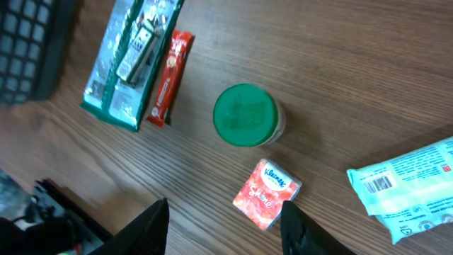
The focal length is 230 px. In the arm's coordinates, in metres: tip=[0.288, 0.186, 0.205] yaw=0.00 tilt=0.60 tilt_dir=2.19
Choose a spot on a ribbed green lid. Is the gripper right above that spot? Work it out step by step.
Ribbed green lid: pixel (245, 113)
Spot straight below the gripper: (287, 162)
Error right in the image ≈ -0.030 m
Error up in the image ≈ 0.056 m
Image right, in the arm's axes = (cos(yaw), sin(yaw)) = (cos(0.00), sin(0.00)) = (1.000, 0.000)
Image up, in the arm's axes = (-sin(yaw), cos(yaw)) = (0.000, 1.000)
Move = error right * image right + error up * image up = -0.030 * (1.000, 0.000) + 0.056 * (0.000, 1.000) = (-0.030, 0.056) m
Target = tip + move = (0.288, 0.186) + (-0.030, 0.056) = (0.258, 0.242) m
Length of the move = sqrt((-0.030)^2 + 0.056^2) = 0.064 m
Lined up (within 0.02 m)? 0.064 >= 0.02, so no
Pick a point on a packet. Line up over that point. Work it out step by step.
Packet: pixel (403, 186)
Spot straight below the gripper: (287, 162)
Error right in the image ≈ 0.116 m
Error up in the image ≈ -0.016 m
Image right, in the arm's axes = (cos(yaw), sin(yaw)) = (cos(0.00), sin(0.00)) = (1.000, 0.000)
Image up, in the arm's axes = (-sin(yaw), cos(yaw)) = (0.000, 1.000)
Move = error right * image right + error up * image up = 0.116 * (1.000, 0.000) + (-0.016) * (0.000, 1.000) = (0.116, -0.016) m
Target = tip + move = (0.288, 0.186) + (0.116, -0.016) = (0.404, 0.170) m
Length of the move = sqrt(0.116^2 + (-0.016)^2) = 0.117 m
Already lined up (within 0.02 m)? 0.117 >= 0.02, so no
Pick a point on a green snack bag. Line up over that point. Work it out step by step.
Green snack bag: pixel (115, 95)
Spot straight below the gripper: (287, 162)
Error right in the image ≈ -0.288 m
Error up in the image ≈ 0.105 m
Image right, in the arm's axes = (cos(yaw), sin(yaw)) = (cos(0.00), sin(0.00)) = (1.000, 0.000)
Image up, in the arm's axes = (-sin(yaw), cos(yaw)) = (0.000, 1.000)
Move = error right * image right + error up * image up = -0.288 * (1.000, 0.000) + 0.105 * (0.000, 1.000) = (-0.288, 0.105) m
Target = tip + move = (0.288, 0.186) + (-0.288, 0.105) = (0.000, 0.291) m
Length of the move = sqrt((-0.288)^2 + 0.105^2) = 0.307 m
Already lined up (within 0.02 m)? 0.307 >= 0.02, so no
